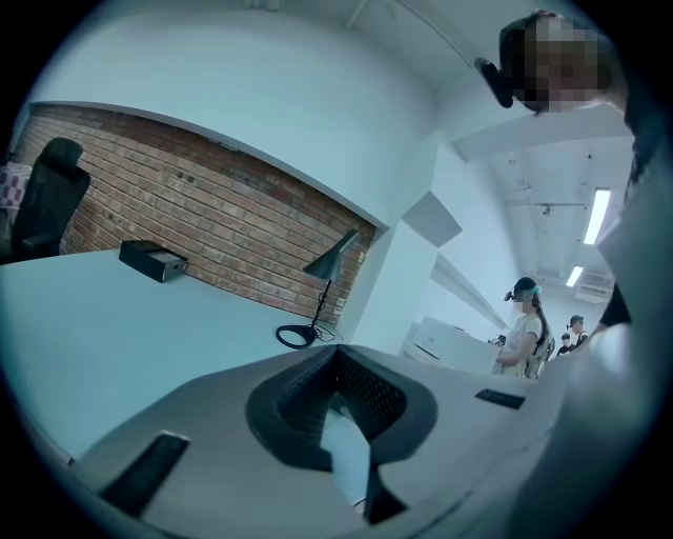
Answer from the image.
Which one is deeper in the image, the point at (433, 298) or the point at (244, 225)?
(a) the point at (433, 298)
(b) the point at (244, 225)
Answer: a
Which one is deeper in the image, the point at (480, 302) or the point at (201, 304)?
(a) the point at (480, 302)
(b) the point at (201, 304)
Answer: a
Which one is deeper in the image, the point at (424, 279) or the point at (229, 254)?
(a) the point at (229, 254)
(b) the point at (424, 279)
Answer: b
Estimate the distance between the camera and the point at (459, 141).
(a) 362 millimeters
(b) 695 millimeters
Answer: b
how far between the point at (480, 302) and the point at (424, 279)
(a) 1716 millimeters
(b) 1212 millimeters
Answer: a
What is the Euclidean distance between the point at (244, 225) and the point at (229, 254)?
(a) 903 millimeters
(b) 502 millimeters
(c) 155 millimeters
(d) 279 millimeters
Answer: c
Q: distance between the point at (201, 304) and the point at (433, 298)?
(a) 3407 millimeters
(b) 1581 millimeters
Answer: b
